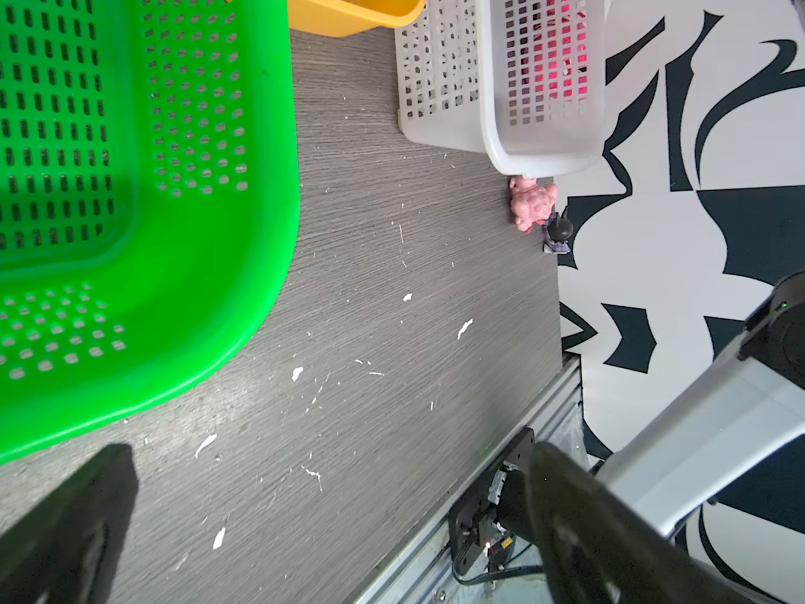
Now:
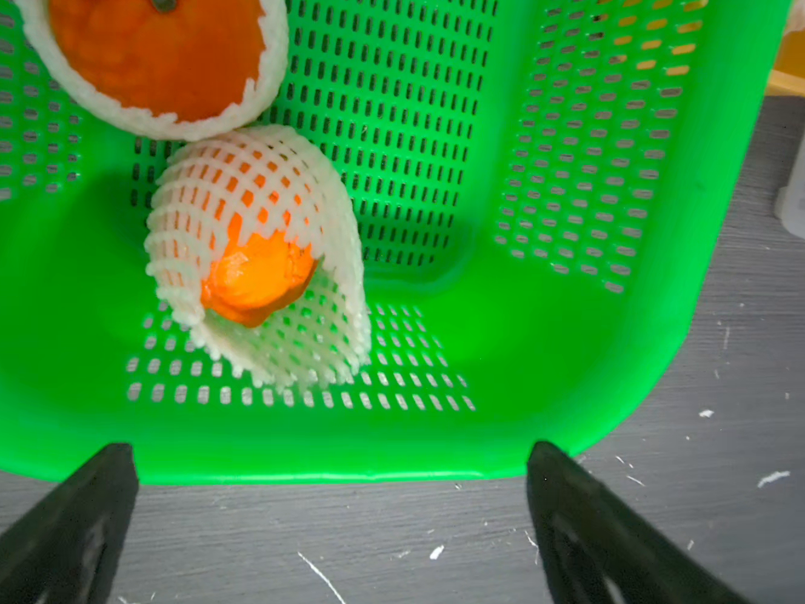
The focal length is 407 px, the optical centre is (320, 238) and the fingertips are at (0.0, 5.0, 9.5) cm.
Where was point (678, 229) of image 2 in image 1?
[262, 113]
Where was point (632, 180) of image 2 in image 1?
[228, 86]
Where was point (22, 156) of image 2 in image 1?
out of view
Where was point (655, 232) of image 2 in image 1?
[252, 123]
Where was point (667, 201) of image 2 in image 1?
[251, 94]
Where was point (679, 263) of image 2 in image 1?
[274, 144]
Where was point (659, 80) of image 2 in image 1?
out of view
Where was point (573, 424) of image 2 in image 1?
[228, 320]
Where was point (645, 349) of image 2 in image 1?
[268, 231]
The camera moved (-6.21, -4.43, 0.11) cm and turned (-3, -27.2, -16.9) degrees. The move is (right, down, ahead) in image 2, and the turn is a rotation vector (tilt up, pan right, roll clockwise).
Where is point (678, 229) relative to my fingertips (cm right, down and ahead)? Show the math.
Match in image 1: (262, 113)
Lens distortion: small
Without the rotation = (262, 113) rotated by (3, 27.2, 16.9) degrees = (506, 97)
Parallax in x = 506 − 678 = -172 px
Pixels from centre = 506 − 320 = 186 px
Depth = (focal length × move right − pixels from centre × move ahead) / parallax = (407 × (-6.21) − 186 × 0.11) / (-172) = (-2527.47 − 20.46) / (-172) = -2547.93 / (-172) = 14.8 cm
Right of the camera = (x − centre x) × depth / focal length = (678 − 320) × 14.8 / 407 = 13.0 cm
Down from the camera = (y − centre y) × depth / focal length = (229 − 238) × 14.8 / 407 = -0.3 cm
Offset = (right, down, depth) − fingertips = (13.0, -0.3, 14.8) − (0.0, 5.0, 9.5) = (13.0, -5.3, 5.3) cm
Would closing now pinch that exact spot? no
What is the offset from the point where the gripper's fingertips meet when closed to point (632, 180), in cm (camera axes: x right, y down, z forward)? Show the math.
Match in image 1: (228, 86)
Lens distortion: small
Without the rotation = (228, 86) rotated by (3, 27.2, 16.9) degrees = (478, 64)
Parallax in x = 478 − 632 = -154 px
Pixels from centre = 478 − 320 = 158 px
Depth = (focal length × move right − pixels from centre × move ahead) / parallax = (407 × (-6.21) − 158 × 0.11) / (-154) = (-2527.47 − 17.38) / (-154) = -2544.85 / (-154) = 16.5 cm
Right of the camera ≈ 12.6 cm
Down from the camera ≈ -2.2 cm
Offset = (right, down, depth) − fingertips = (12.6, -2.2, 16.5) − (0.0, 5.0, 9.5) = (12.6, -7.2, 7.0) cm
Would closing now pinch that exact spot? no
